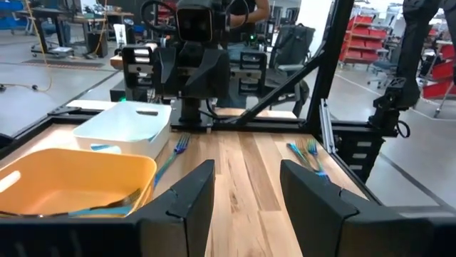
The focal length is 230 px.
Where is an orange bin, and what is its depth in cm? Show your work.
Pixel: (60, 180)
Edge pixels: (78, 150), (78, 210)
Size in pixels = 210 - 150 = 60 px
Physical size ~ 9.4 cm
Distance from the camera = focal length * physical size / size in pixels = 230 * 9.4 / 60 = 36.0 cm
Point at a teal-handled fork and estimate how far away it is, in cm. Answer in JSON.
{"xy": [184, 139], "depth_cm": 59.3}
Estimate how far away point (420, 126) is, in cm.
326.0
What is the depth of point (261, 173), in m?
0.496
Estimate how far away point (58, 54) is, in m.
4.622
